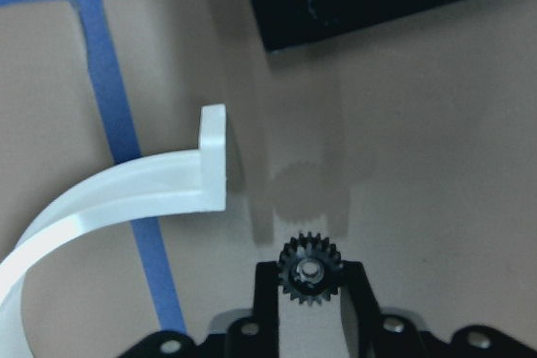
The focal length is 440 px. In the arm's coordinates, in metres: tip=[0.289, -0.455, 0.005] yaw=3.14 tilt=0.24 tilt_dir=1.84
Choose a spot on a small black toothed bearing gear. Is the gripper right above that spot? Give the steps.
Small black toothed bearing gear: pixel (311, 261)
Going straight down, the gripper lands at: (308, 289)
Offset right in the picture ≈ 0.000 m
Offset up in the picture ≈ 0.015 m
Picture right, in the arm's axes = (cos(yaw), sin(yaw)) = (cos(3.14), sin(3.14)) = (-1.000, 0.002)
Picture up, in the arm's axes = (-sin(yaw), cos(yaw)) = (-0.002, -1.000)
Move = offset right × picture right + offset up × picture up = 0.000 × (-1.000, 0.002) + 0.015 × (-0.002, -1.000) = (0.000, -0.015) m
Target = tip + move = (0.289, -0.455) + (0.000, -0.015) = (0.289, -0.470) m
Length of the move = √(0.000² + (-0.015)²) = 0.015 m
Lined up (within 0.02 m)? 0.015 < 0.02, so yes
